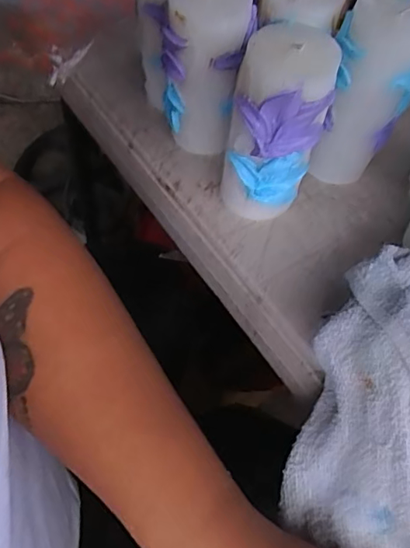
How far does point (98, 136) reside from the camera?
1.372ft

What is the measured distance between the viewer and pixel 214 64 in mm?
294

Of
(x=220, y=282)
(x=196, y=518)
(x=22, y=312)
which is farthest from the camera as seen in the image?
(x=220, y=282)

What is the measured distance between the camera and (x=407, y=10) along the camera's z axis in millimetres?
270

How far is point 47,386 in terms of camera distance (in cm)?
24.7

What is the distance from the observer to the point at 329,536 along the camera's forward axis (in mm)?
266

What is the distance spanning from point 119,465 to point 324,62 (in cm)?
20.9

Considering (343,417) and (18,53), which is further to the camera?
(18,53)

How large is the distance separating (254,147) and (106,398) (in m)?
0.15

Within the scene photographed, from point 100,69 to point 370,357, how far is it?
323mm

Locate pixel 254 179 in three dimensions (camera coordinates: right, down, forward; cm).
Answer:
(2.8, -5.5, 30.2)

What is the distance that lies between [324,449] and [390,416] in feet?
0.14

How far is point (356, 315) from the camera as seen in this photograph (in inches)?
9.80

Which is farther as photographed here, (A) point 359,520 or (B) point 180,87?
(B) point 180,87

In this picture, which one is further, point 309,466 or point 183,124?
point 183,124

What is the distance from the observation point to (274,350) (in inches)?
12.19

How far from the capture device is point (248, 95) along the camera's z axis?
262 mm

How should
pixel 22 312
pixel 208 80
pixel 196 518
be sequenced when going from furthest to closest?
pixel 208 80 → pixel 22 312 → pixel 196 518

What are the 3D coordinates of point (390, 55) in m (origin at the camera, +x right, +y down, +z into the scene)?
(0.100, -0.117, 0.278)

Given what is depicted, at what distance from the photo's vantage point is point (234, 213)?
13.19 inches

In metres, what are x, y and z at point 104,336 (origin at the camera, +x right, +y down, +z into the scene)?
(-0.048, 0.029, 0.253)

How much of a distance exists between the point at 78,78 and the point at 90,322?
24.8 centimetres

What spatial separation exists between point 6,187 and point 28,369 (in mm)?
94
